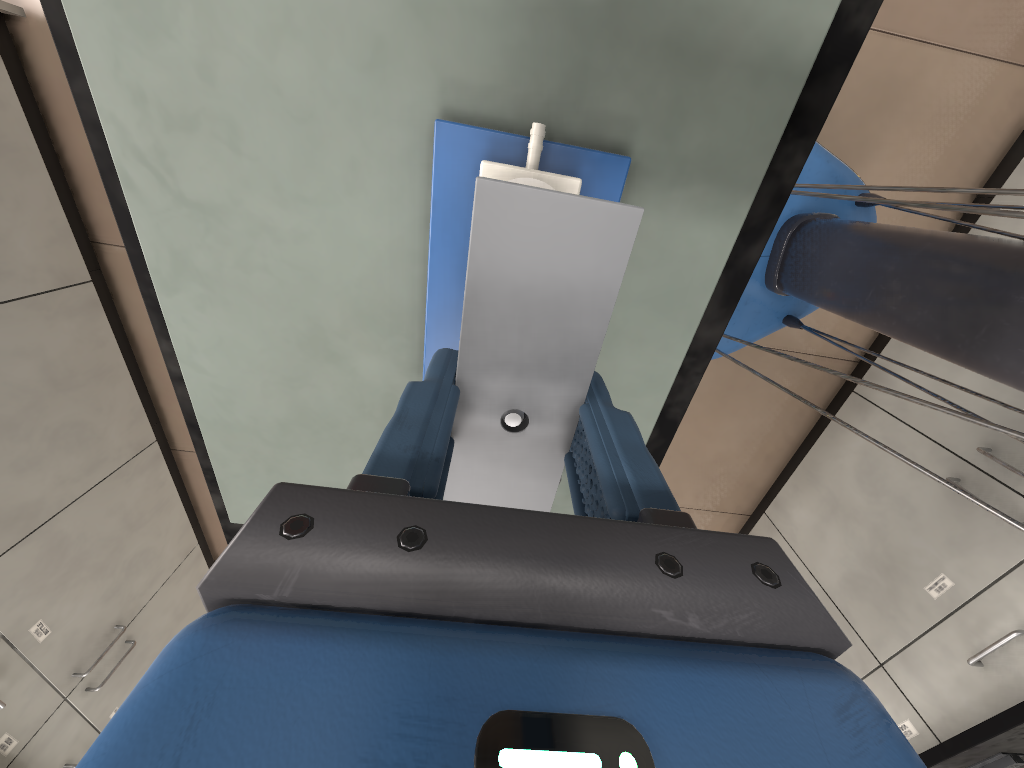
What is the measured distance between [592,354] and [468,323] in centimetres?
4.2

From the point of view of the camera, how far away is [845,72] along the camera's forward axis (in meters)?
0.234

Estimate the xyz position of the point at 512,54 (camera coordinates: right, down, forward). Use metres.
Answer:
(0.000, -0.203, 0.222)

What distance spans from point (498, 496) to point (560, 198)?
0.369ft

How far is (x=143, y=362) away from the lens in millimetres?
1273

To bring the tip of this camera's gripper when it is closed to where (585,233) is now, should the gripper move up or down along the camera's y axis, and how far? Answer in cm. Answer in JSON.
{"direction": "up", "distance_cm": 4.4}

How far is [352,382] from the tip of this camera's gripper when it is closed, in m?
0.235

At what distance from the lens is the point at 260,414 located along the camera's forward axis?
35.3 centimetres

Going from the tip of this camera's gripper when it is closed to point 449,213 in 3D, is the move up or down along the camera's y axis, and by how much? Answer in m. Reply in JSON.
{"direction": "up", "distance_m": 0.121}

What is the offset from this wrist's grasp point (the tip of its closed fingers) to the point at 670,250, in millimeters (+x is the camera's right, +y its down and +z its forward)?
(122, -105, 126)

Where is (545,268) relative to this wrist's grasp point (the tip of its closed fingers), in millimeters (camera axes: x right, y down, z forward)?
(9, -35, -48)

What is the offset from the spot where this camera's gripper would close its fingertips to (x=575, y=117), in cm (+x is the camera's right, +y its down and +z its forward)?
(4.1, -17.7, 8.4)

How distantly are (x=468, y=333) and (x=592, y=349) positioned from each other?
1.60 inches

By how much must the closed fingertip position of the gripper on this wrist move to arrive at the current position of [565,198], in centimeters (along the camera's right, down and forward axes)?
(1.3, -5.1, -5.7)

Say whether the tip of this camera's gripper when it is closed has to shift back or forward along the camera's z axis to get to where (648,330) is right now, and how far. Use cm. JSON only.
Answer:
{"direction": "forward", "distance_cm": 15.8}

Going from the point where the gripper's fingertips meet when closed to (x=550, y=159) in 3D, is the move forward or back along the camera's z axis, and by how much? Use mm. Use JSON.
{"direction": "forward", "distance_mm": 84}

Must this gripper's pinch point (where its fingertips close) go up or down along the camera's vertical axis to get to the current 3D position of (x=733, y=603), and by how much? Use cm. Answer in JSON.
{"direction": "down", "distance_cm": 3.3}

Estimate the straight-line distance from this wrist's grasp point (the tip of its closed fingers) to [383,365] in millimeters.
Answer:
210

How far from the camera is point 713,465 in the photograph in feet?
5.007

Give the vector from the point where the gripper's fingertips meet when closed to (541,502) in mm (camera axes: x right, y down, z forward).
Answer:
(11, 48, -1)
